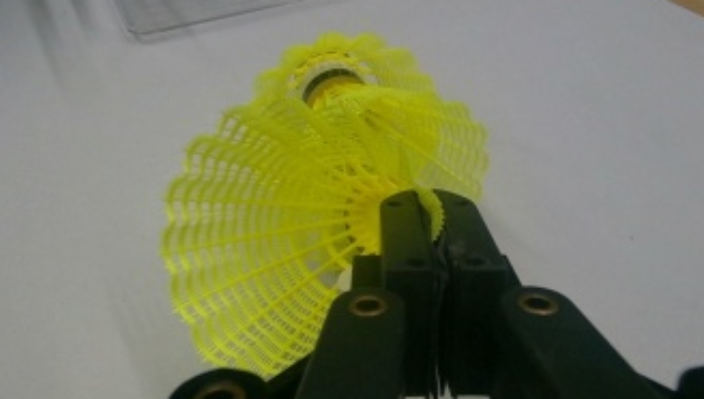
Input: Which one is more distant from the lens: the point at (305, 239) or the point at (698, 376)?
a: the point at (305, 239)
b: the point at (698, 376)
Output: a
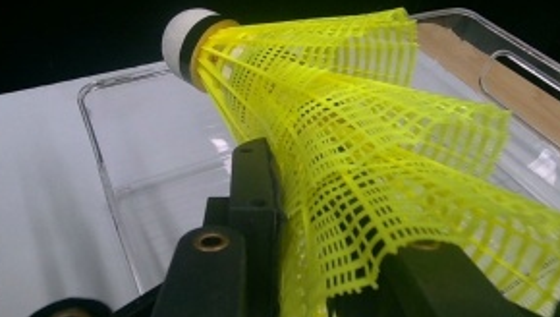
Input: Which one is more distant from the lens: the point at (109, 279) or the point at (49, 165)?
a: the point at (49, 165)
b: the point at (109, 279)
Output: a
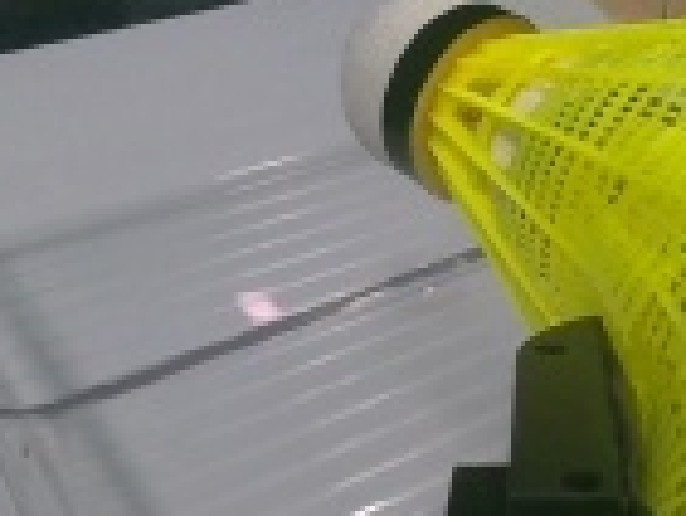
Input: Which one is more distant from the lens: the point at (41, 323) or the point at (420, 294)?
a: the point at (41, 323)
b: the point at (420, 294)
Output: a
